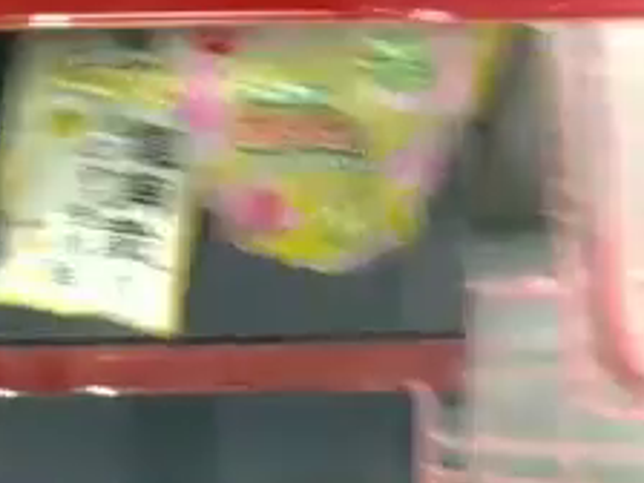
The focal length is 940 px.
**Question:** what is distance between pixel (73, 277) and pixel (35, 363)
(Unit: metres) Just the number.
**Answer:** 0.068

**Question:** What distance separates pixel (130, 438) from the camera? (Unit: metres) Just the number.
**Answer:** 0.999

**Question:** How far does the camera sit from pixel (366, 349)? (Unit: metres) Just the number.
**Answer:** 0.640

**Question:** Depth estimate for pixel (35, 363), please. (Unit: metres) Just the number.
**Answer:** 0.636

**Question:** Compare the depth of pixel (337, 432) and pixel (116, 254). Which is farther?
**Answer:** pixel (337, 432)

**Question:** Tell me: pixel (73, 277) or pixel (395, 435), which is nearer the camera?
**Answer:** pixel (73, 277)

